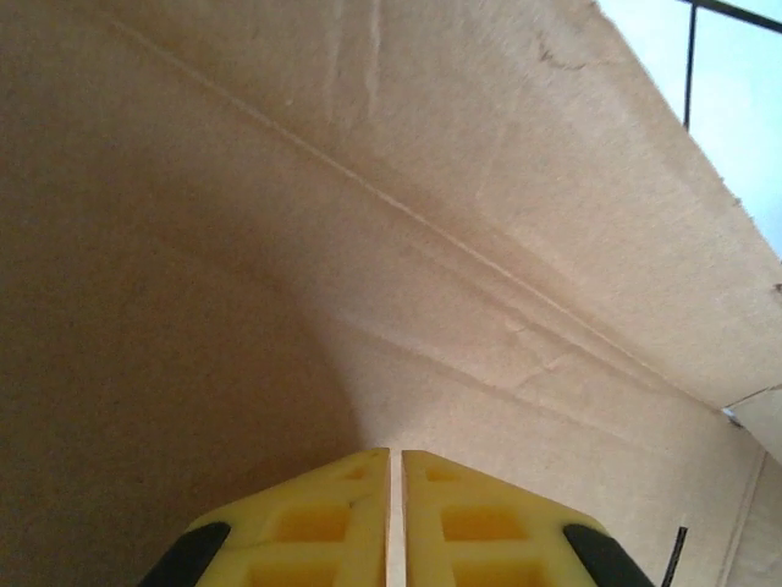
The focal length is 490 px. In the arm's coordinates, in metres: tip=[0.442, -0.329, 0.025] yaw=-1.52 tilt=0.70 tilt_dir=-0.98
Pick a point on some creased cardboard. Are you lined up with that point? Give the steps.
Creased cardboard: at (403, 245)
Where the gripper would land if it went straight down: (363, 450)
Gap right in the picture ~ 0.009 m
Gap up in the picture ~ 0.044 m
Picture right, in the arm's axes = (cos(yaw), sin(yaw)) = (cos(-1.52), sin(-1.52)) = (0.051, -0.999)
Picture up, in the arm's axes = (-sin(yaw), cos(yaw)) = (0.999, 0.051)
Move = gap right * picture right + gap up * picture up = 0.009 * (0.051, -0.999) + 0.044 * (0.999, 0.051) = (0.044, -0.007) m
New position = tip + move = (0.442, -0.329) + (0.044, -0.007) = (0.486, -0.336) m
Length of the move = sqrt(0.044**2 + (-0.007)**2) = 0.045 m
Lined up (within 0.02 m)? 0.045 >= 0.02, so no
